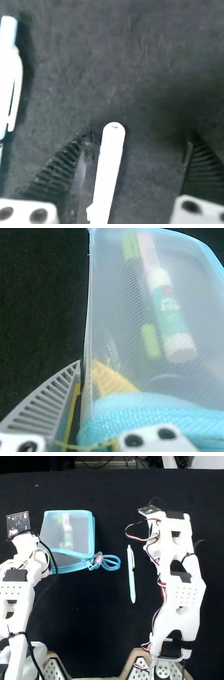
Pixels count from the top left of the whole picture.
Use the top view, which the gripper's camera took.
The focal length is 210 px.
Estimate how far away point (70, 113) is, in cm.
11.1
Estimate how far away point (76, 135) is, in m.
0.117
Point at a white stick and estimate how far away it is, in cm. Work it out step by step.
Location: (109, 170)
Endpoints: (96, 171), (117, 175)
Span in the image = sqrt((117 - 96)^2 + (175 - 171)^2) = 21 px
Actual span: about 1.3 cm
Distance = focal length * actual span / span in the image = 210 * 1.3 / 21 = 13.0 cm
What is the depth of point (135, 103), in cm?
10.4
